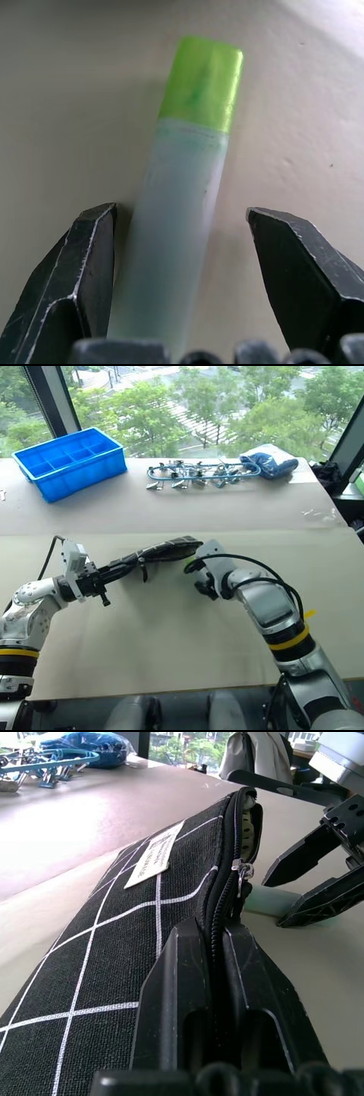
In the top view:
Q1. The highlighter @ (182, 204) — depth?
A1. 92 mm.

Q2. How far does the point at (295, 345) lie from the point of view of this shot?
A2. 74 mm.

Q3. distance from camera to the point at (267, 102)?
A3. 121 mm.

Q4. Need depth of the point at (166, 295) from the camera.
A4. 90 mm.

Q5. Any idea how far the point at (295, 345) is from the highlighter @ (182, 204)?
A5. 46 mm.

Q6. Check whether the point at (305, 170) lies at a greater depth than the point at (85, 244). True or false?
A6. True.

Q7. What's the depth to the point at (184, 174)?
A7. 93 mm.

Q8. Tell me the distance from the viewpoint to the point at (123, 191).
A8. 107 mm.

